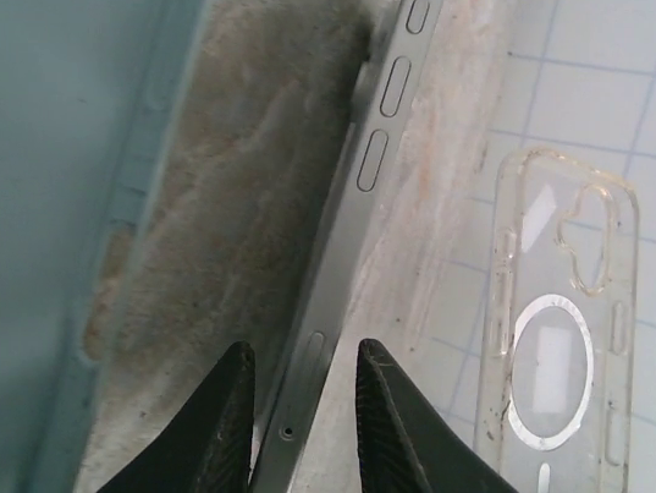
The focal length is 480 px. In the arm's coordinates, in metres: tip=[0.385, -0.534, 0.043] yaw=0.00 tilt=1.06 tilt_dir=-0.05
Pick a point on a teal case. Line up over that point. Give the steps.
Teal case: at (21, 152)
Where the gripper would land: (301, 364)
Gap right in the picture ≈ -0.025 m
Gap up in the picture ≈ 0.049 m
Picture right, in the arm's axes = (cos(yaw), sin(yaw)) = (cos(0.00), sin(0.00)) = (1.000, 0.000)
Picture up, in the arm's axes = (-sin(yaw), cos(yaw)) = (0.000, 1.000)
Move = gap right × picture right + gap up × picture up = -0.025 × (1.000, 0.000) + 0.049 × (0.000, 1.000) = (-0.025, 0.049) m
Target = tip + move = (0.385, -0.534) + (-0.025, 0.049) = (0.360, -0.485) m
Length of the move = √((-0.025)² + 0.049²) = 0.055 m
Lined up before the move (within 0.02 m)? 0.055 ≥ 0.02, so no
